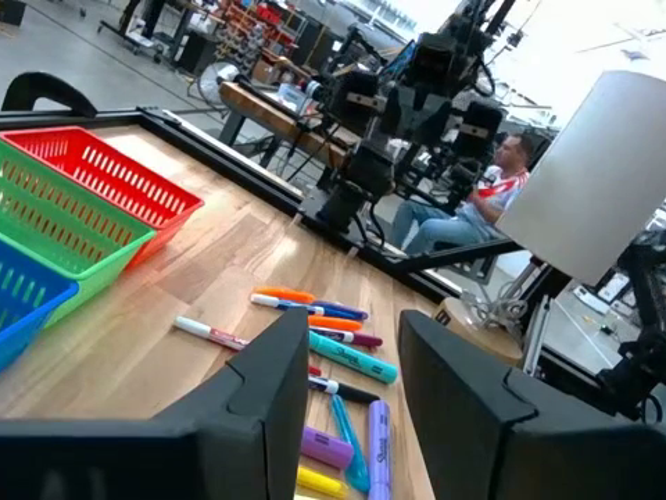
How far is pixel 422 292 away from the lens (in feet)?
2.573

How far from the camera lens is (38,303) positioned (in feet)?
0.851

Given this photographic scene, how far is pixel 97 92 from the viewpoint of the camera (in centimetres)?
332.8

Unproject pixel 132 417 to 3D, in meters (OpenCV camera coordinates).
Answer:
(-0.125, 0.104, 0.273)

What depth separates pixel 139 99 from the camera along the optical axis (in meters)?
3.726

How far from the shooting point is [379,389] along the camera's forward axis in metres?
0.452

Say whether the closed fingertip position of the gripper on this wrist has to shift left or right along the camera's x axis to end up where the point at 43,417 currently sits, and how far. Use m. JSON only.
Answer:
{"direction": "left", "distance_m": 0.168}

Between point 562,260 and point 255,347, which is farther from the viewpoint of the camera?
point 562,260

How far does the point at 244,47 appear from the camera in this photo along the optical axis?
14.294 ft

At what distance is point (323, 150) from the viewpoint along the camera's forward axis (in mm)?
1755

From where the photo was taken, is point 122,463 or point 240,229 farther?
point 240,229

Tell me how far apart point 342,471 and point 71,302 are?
224mm

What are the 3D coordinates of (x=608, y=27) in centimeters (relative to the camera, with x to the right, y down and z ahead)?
(244.5, -197.9, 403.5)

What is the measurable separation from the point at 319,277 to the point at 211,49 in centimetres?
465.6

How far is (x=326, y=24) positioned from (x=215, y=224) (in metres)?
4.194

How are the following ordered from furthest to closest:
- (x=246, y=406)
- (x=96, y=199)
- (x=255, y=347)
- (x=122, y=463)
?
(x=96, y=199), (x=255, y=347), (x=246, y=406), (x=122, y=463)

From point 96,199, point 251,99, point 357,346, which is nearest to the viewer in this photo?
point 96,199

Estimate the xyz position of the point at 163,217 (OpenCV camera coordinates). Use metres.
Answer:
(-0.179, -0.034, 0.468)

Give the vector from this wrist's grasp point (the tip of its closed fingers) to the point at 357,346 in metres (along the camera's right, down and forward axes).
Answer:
(0.020, 0.088, 0.394)

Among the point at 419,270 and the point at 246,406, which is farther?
the point at 419,270

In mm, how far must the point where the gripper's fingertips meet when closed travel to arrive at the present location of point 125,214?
309

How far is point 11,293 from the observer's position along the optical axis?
25.9cm

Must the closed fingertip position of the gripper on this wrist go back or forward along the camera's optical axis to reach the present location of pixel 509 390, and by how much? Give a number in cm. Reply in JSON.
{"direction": "back", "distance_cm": 4.2}

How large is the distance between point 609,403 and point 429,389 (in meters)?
0.914

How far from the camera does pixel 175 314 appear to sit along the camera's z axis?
38.1 cm

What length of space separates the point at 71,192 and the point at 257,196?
0.419 metres

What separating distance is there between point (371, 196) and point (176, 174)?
30.7cm
